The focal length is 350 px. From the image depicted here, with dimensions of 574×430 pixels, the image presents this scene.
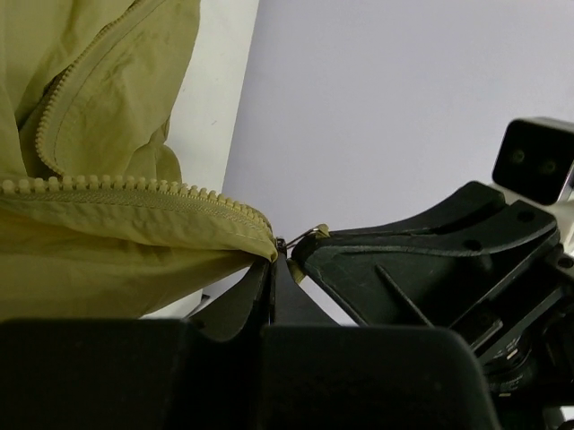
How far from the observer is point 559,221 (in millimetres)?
179

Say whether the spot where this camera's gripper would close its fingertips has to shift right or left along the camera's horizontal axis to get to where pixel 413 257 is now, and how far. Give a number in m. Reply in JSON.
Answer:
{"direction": "right", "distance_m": 0.063}

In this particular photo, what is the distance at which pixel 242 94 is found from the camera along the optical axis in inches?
27.39

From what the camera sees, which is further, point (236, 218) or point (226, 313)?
point (236, 218)

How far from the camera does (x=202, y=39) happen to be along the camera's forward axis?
0.43 meters

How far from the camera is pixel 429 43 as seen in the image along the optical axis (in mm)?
654

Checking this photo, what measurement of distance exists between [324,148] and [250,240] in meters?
0.58

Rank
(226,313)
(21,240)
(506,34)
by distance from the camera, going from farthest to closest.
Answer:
1. (506,34)
2. (21,240)
3. (226,313)

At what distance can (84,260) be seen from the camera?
14.2cm

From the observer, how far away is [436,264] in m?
0.16

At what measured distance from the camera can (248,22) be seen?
0.61 metres

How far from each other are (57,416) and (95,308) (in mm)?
135

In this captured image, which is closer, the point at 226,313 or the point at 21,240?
the point at 226,313

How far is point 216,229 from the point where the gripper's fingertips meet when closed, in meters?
0.03

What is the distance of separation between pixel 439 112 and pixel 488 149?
11.6cm

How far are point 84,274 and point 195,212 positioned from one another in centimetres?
5.4

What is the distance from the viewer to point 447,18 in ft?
2.12

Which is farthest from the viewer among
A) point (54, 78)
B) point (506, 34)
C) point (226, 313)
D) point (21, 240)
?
point (506, 34)

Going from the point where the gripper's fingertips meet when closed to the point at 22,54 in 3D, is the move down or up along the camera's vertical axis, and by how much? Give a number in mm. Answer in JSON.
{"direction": "up", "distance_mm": 94}

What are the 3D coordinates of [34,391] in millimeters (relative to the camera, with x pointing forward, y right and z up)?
(29, -21, -15)

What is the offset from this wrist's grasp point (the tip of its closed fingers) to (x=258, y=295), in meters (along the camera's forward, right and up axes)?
(-0.052, -0.002, -0.004)

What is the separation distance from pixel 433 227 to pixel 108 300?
149mm

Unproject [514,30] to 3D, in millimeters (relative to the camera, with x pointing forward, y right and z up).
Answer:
(636, 419, 344)

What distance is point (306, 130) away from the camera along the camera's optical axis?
0.69m

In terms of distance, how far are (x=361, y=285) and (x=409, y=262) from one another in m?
0.02

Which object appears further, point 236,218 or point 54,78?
point 54,78

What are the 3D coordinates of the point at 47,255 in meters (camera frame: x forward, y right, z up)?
(0.138, -0.095, -0.015)
